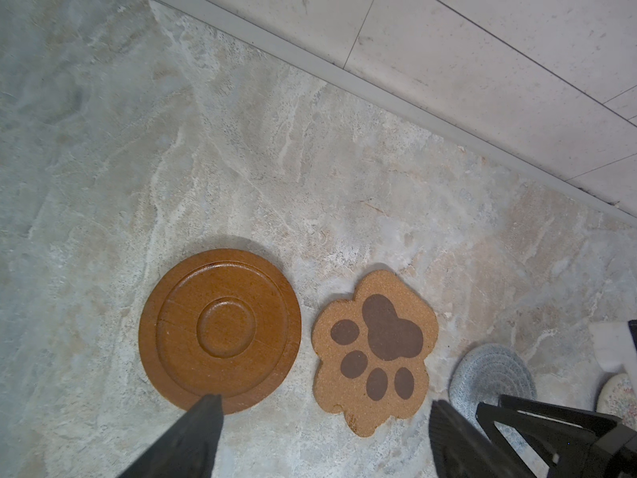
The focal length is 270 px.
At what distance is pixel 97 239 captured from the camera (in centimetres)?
19.1

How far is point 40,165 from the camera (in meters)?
0.190

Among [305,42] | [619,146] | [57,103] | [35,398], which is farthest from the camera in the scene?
[619,146]

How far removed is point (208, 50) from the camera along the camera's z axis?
231mm

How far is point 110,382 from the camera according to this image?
0.180 m

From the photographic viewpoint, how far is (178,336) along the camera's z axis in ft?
0.615

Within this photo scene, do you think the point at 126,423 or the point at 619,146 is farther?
the point at 619,146

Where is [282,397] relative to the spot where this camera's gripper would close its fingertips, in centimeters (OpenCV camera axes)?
(-3.2, 6.2, 11.3)

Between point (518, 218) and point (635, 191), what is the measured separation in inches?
8.34

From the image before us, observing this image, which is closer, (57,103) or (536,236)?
(57,103)

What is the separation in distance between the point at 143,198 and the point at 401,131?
0.771 feet

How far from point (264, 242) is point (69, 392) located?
0.153 meters

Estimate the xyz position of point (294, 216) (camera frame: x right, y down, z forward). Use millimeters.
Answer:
(-20, -18, 229)

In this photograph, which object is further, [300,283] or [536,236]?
[536,236]

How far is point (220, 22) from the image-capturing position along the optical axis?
242 mm

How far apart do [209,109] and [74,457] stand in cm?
24.2

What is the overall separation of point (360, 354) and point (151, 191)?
20.2 cm

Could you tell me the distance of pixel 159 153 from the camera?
20.9 centimetres

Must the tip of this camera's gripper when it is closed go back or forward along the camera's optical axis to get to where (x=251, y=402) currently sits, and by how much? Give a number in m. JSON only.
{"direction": "forward", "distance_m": 0.099}

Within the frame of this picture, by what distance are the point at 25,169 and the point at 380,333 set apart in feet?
0.914

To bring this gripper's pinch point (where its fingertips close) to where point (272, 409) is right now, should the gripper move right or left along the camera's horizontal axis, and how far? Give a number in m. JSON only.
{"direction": "left", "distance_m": 0.039}

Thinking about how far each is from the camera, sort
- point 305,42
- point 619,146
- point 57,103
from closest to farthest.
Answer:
point 57,103, point 305,42, point 619,146

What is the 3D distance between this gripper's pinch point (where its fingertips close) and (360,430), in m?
0.155

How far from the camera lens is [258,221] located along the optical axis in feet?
0.725

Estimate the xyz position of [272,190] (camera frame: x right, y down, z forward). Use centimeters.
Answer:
(-3.8, -3.7, 22.8)

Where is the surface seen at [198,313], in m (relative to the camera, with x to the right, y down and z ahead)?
(-0.085, 0.050, 0.193)

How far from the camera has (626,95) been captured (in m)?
0.242
